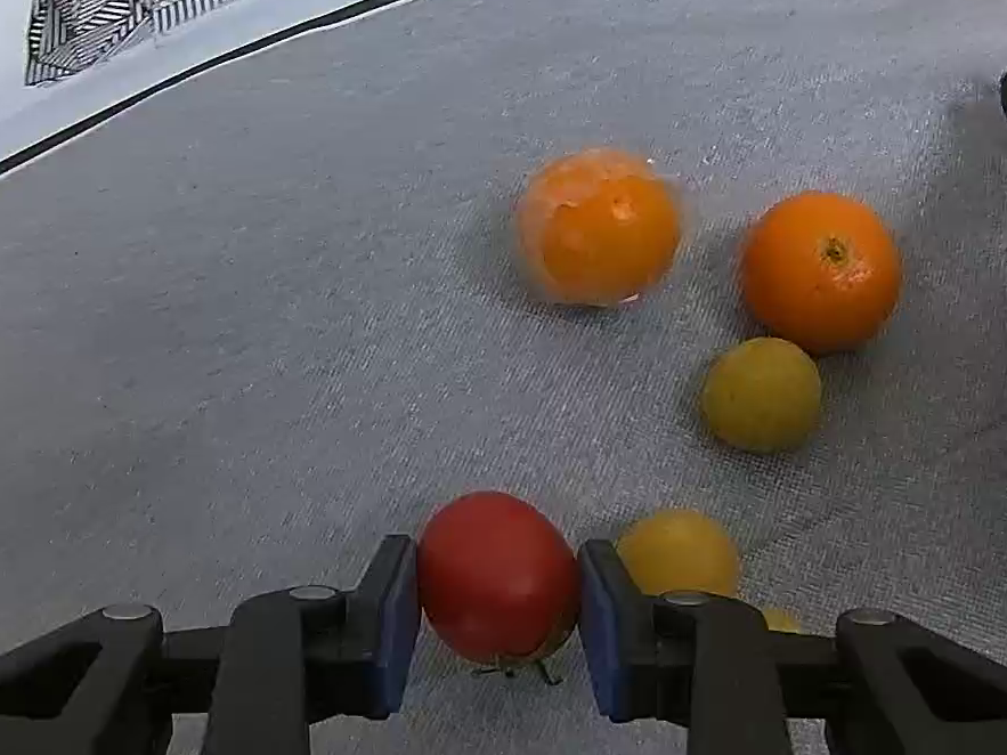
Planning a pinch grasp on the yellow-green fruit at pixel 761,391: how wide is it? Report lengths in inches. Best guess: 1.1 inches.
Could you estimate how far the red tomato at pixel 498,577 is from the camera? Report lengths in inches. 5.3 inches, roughly.
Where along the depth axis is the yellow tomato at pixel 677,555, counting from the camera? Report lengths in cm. The depth is 16.1 centimeters.
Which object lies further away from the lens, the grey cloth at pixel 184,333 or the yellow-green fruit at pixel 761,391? The grey cloth, it's more distant.
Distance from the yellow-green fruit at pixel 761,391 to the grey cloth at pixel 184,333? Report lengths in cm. Best guess: 14.6 centimeters.
